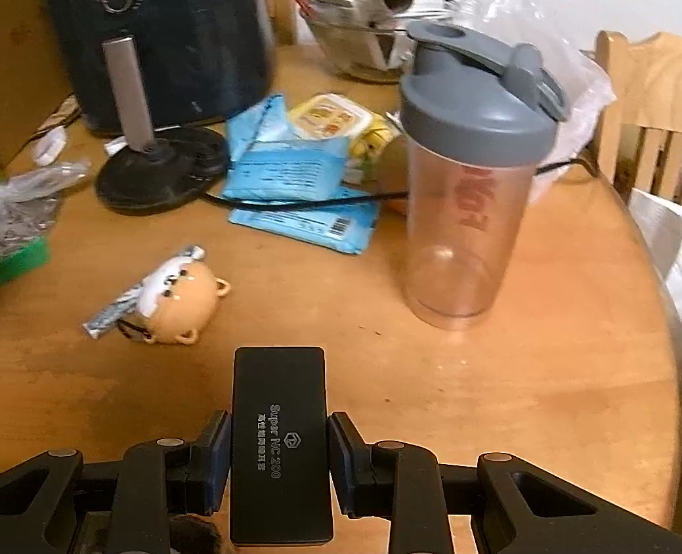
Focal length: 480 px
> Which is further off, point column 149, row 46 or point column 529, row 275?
Point column 149, row 46
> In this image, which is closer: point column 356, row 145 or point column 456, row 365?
Point column 456, row 365
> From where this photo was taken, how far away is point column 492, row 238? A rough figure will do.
Approx. 12 inches
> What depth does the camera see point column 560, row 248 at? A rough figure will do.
Approx. 17 inches
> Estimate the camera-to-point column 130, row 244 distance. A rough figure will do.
Approx. 18 inches
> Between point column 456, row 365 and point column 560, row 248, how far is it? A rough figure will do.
Approx. 7 inches
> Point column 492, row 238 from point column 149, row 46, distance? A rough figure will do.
Approx. 17 inches
